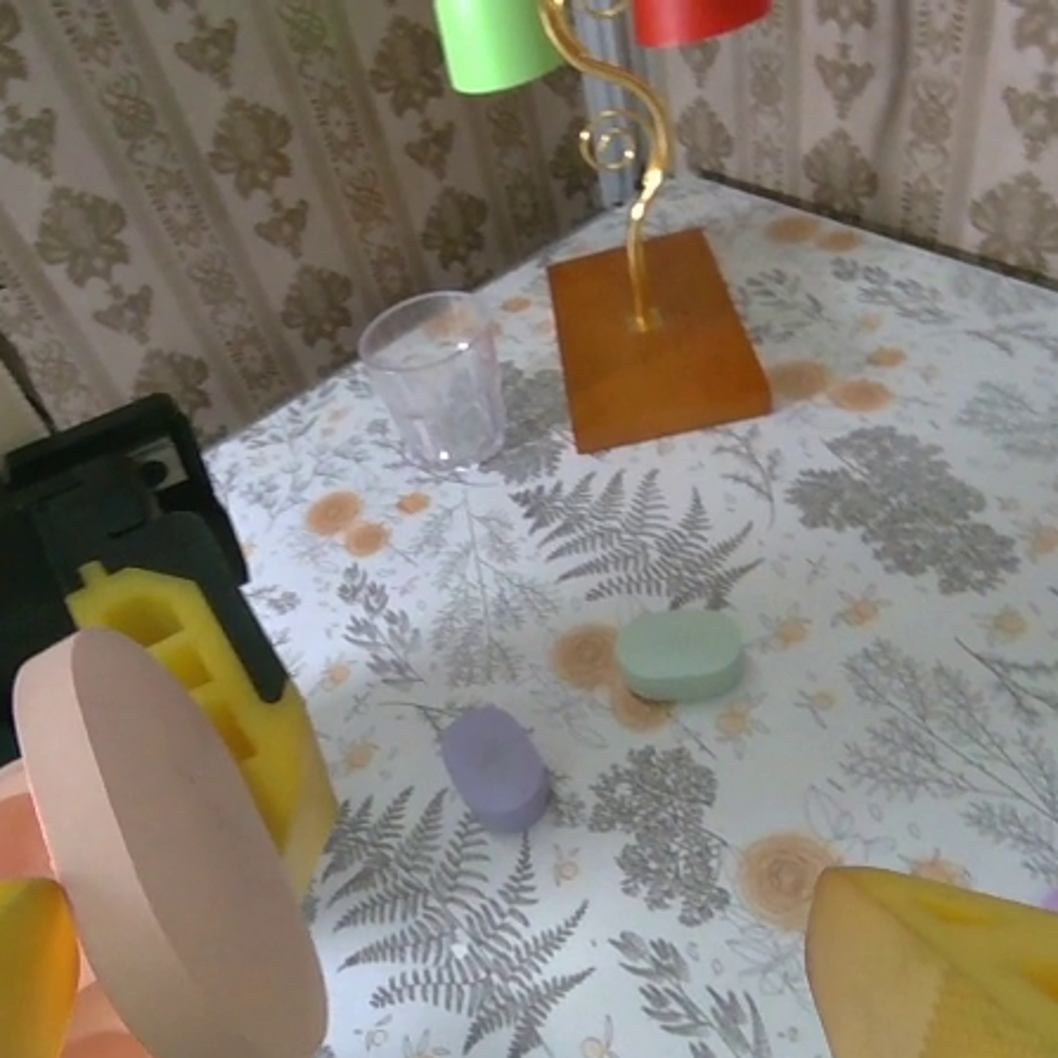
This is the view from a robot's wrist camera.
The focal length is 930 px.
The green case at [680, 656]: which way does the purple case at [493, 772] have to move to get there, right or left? Right.
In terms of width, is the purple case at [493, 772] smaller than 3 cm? No.
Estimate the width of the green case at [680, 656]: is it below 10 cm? Yes.
